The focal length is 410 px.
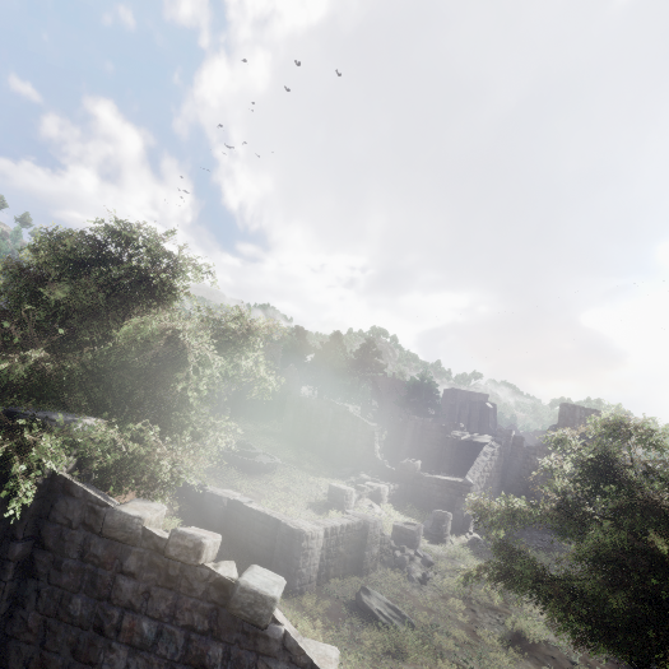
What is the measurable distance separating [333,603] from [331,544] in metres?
2.17

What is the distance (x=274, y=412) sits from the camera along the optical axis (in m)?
49.6

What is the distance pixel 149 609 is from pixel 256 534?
11.4 metres

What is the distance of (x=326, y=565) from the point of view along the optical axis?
54.1 ft

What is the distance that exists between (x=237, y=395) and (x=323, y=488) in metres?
20.3

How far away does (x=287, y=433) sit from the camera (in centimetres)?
4261

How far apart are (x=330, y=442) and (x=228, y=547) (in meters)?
23.5

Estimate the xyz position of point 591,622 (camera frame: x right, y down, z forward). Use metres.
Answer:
(6.41, 7.24, 9.90)

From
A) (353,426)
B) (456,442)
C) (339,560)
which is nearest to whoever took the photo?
(339,560)

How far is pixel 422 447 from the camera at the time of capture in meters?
43.8

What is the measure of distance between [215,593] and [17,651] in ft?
11.6

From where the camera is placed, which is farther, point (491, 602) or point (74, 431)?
point (491, 602)

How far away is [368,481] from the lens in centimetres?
3276

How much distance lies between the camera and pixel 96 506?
655 centimetres

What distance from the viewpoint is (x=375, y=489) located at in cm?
2930

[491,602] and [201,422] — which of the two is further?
[491,602]

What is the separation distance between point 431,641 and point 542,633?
205 inches

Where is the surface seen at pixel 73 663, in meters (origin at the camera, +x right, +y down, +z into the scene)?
(-4.18, 5.29, 5.97)

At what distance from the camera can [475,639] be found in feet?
51.2

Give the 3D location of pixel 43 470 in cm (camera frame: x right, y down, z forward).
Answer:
(-496, 236, 660)

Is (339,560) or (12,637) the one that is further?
(339,560)

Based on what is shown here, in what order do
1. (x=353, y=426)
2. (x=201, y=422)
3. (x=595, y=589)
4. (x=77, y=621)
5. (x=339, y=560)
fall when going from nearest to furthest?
(x=77, y=621) < (x=595, y=589) < (x=201, y=422) < (x=339, y=560) < (x=353, y=426)

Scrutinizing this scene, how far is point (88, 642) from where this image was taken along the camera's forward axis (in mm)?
6025
